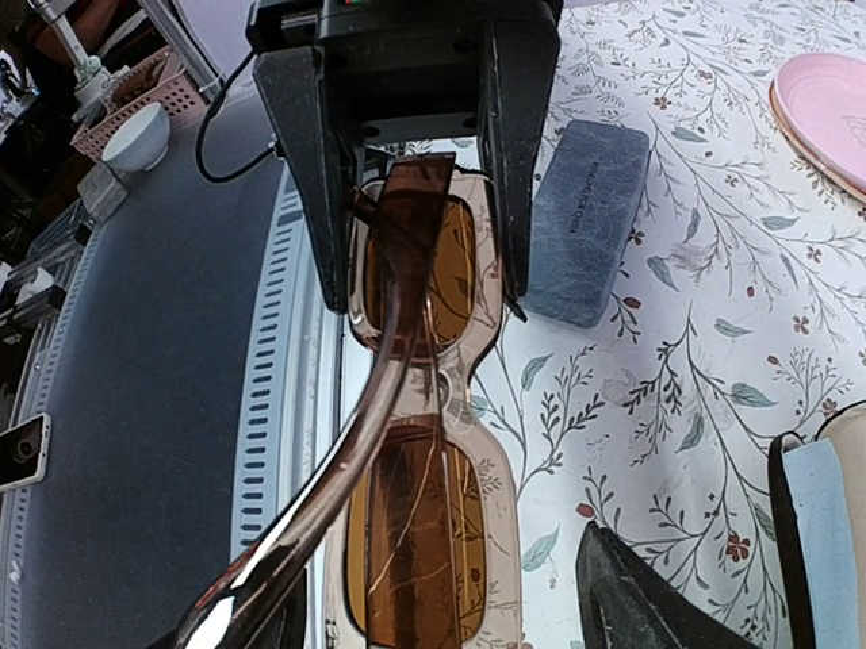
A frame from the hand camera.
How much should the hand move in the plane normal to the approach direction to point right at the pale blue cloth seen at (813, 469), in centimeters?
Move the gripper 19.6 cm to the right and 5.7 cm down.
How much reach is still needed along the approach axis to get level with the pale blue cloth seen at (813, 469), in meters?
I'd say 0.063 m.
